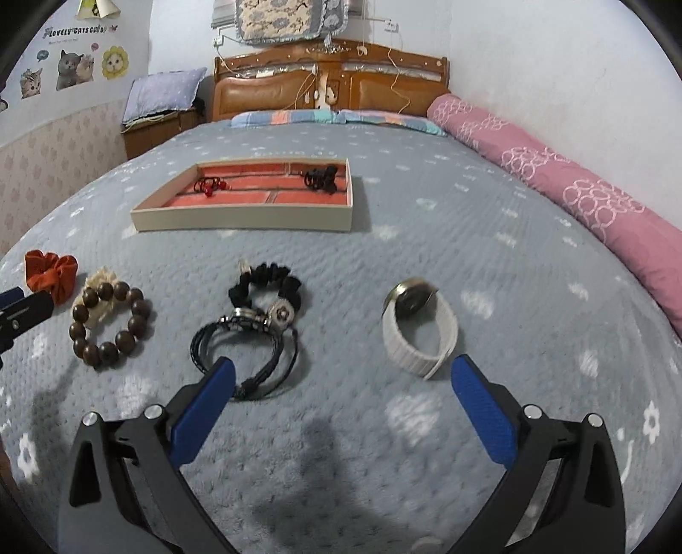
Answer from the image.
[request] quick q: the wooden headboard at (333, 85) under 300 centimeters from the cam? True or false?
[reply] true
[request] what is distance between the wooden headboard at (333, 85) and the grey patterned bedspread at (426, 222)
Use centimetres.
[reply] about 172.1 centimeters
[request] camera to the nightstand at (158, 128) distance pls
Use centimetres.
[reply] about 131.0 centimeters
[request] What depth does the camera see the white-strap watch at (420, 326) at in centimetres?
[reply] about 21.0 centimeters
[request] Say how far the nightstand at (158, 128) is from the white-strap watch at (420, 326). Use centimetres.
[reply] about 210.3 centimeters
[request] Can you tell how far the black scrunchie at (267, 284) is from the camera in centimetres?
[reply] about 23.8 centimeters
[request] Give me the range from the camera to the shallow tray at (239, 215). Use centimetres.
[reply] about 30.2 centimeters
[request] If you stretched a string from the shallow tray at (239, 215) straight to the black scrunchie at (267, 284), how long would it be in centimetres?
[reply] about 12.0 centimeters
